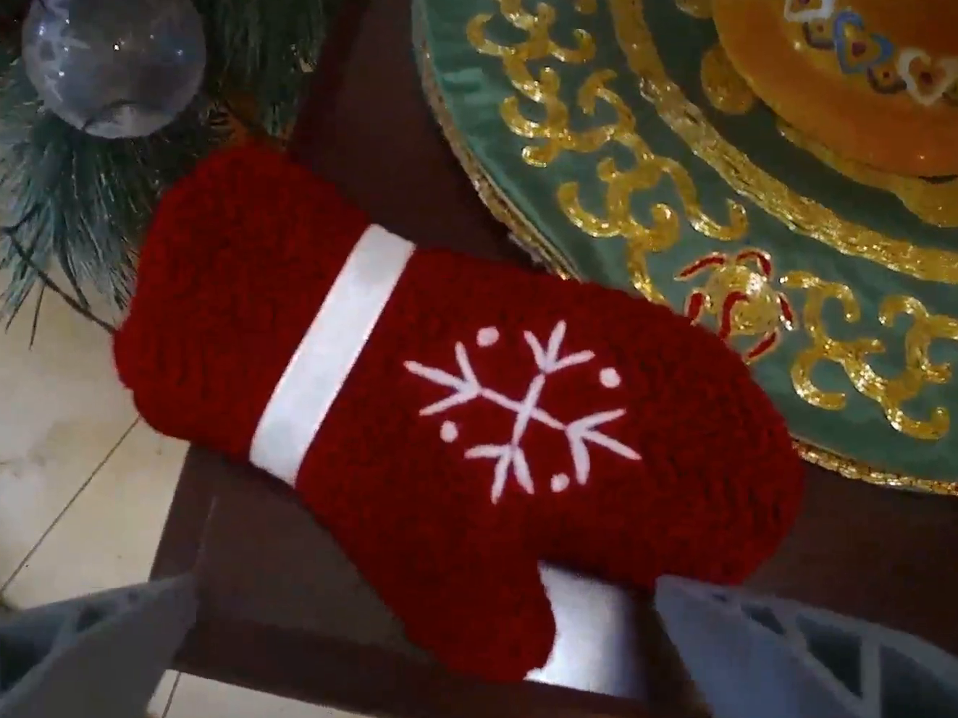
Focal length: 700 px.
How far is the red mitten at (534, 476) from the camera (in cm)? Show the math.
Real size ≈ 12.2 cm
Edge pixels: (130, 314), (755, 566)
Apparent size = √((755 - 130)² + (566 - 314)²) = 674 px
Depth = focal length · real size / apparent size = 700 · 12.2 / 674 = 12.7 cm
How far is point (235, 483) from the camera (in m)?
0.14
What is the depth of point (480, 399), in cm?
12.1
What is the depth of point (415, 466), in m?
0.12
